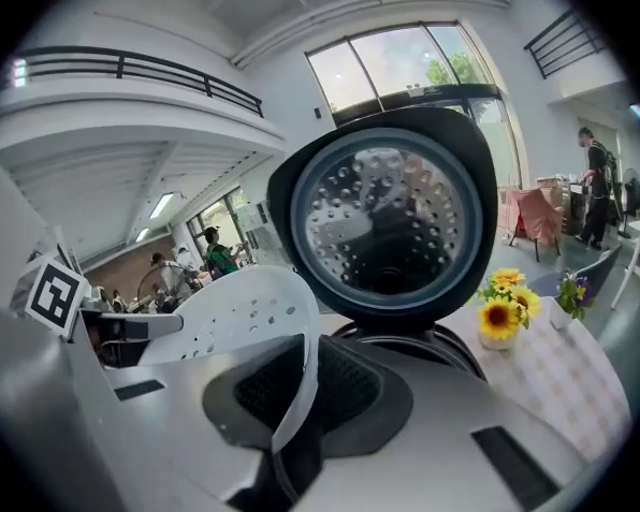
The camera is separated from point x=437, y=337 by 200 mm.
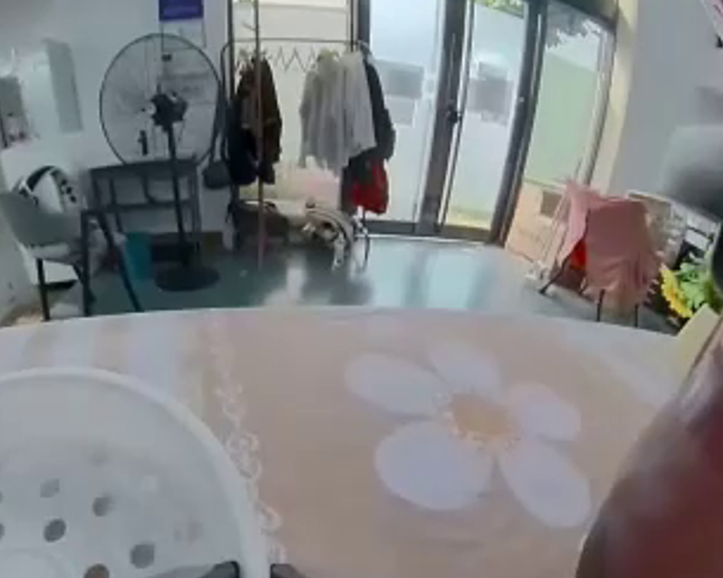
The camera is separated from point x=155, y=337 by 261 mm.
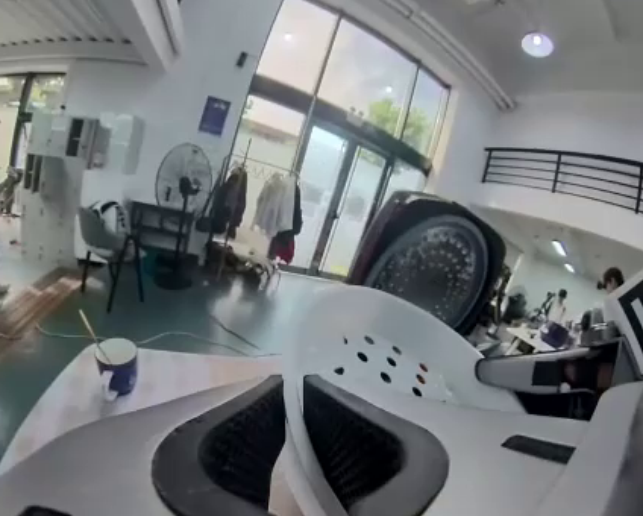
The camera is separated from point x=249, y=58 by 2265 mm.
